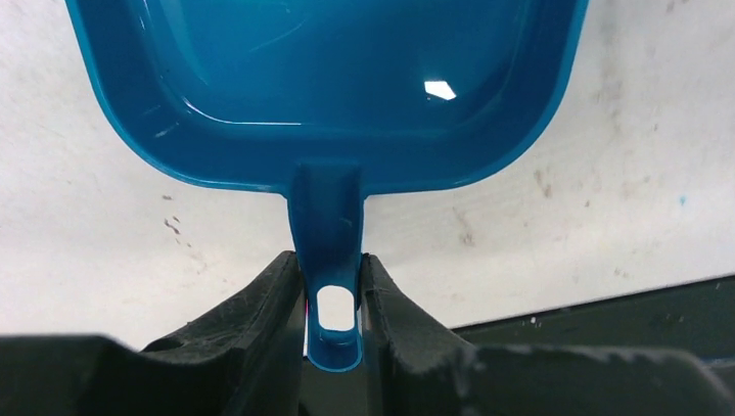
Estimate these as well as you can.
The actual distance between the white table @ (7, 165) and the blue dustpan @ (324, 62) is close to 135 millimeters.
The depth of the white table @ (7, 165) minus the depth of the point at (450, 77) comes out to 30 millimeters.
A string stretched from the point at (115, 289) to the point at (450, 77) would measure 189 millimeters.
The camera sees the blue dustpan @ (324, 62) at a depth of 135 millimeters.
